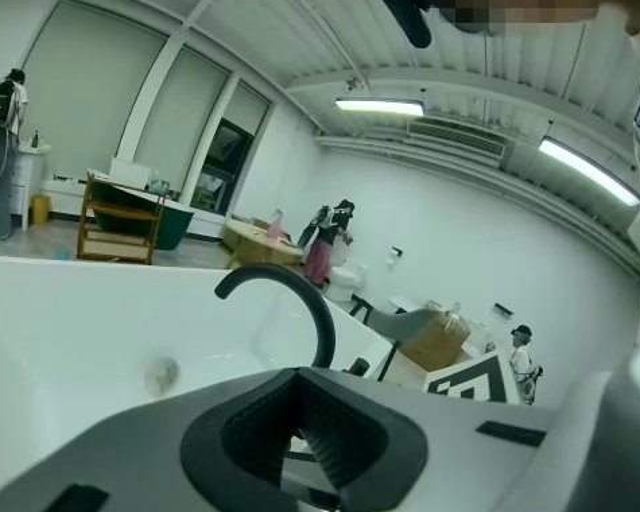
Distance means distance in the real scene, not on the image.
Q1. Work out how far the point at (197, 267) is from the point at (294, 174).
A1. about 259.4 cm

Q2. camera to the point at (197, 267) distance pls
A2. about 196.2 cm

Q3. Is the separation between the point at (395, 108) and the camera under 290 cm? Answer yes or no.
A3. yes

